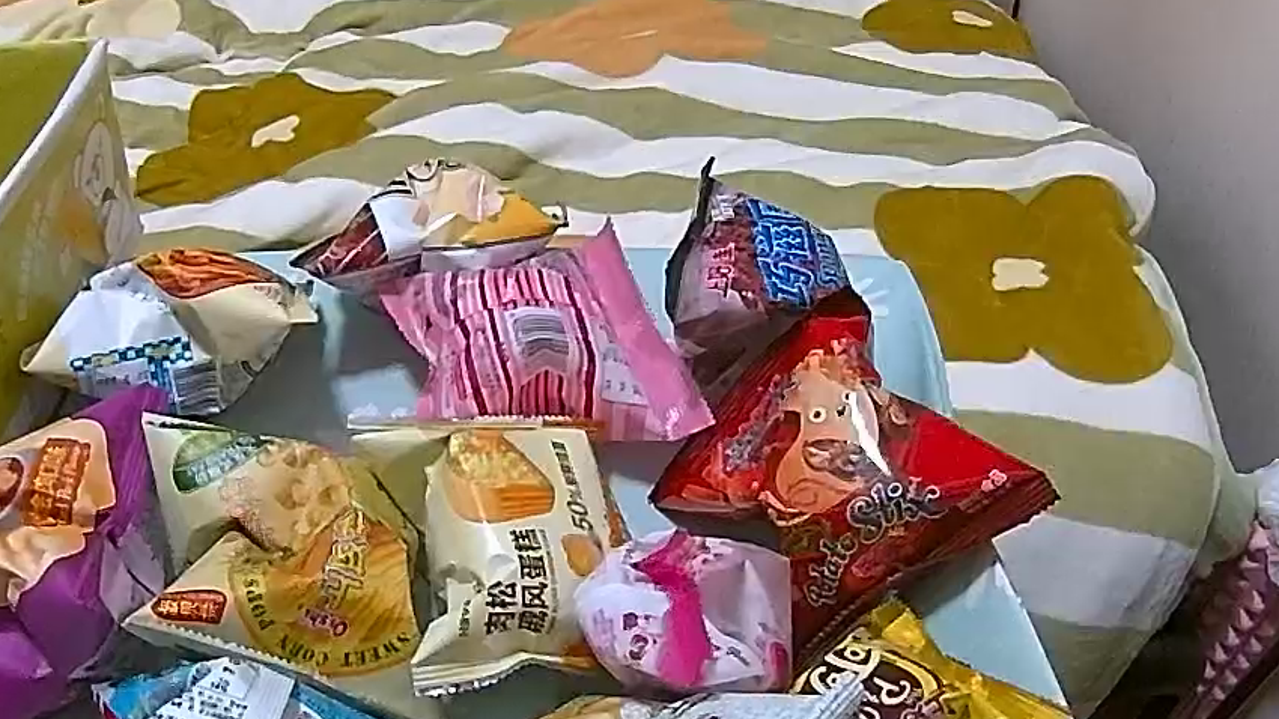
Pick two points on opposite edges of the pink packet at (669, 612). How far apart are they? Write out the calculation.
Physical size ≈ 6.6 cm
Endpoints: (577, 612), (789, 612)
Size in pixels = 789 - 577 = 212 px
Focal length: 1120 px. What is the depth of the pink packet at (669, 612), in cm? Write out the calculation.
Depth = focal length * physical size / size in pixels = 1120 * 6.6 / 212 = 34.9 cm
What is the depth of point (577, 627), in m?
0.37
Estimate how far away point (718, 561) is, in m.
0.35
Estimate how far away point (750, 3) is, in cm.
117.6
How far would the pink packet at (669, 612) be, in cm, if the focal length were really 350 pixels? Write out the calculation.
Depth = focal length * physical size / size in pixels = 350 * 6.6 / 212 = 10.9 cm
